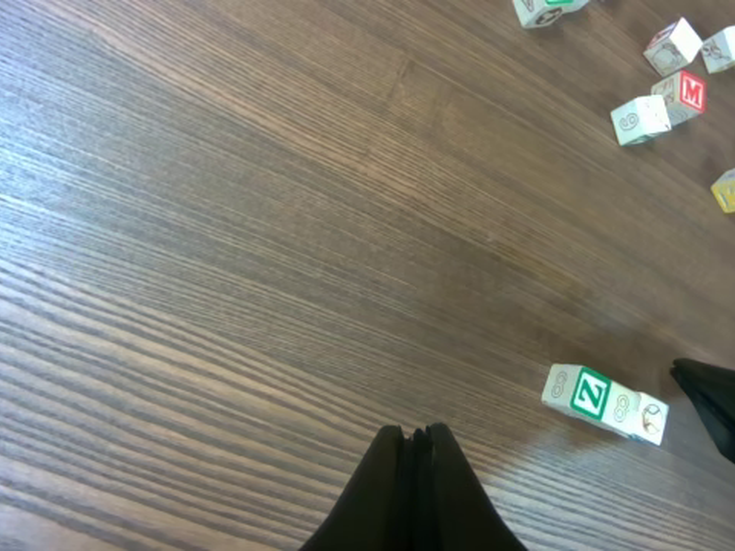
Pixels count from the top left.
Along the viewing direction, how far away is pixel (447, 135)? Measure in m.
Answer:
0.343
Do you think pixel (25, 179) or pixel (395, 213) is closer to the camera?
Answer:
pixel (25, 179)
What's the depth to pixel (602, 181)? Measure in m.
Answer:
0.381
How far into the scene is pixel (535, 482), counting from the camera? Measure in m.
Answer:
0.330
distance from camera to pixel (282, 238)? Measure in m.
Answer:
0.300
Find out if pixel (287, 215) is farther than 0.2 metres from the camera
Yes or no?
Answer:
yes
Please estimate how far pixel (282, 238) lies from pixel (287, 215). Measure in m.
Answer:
0.014
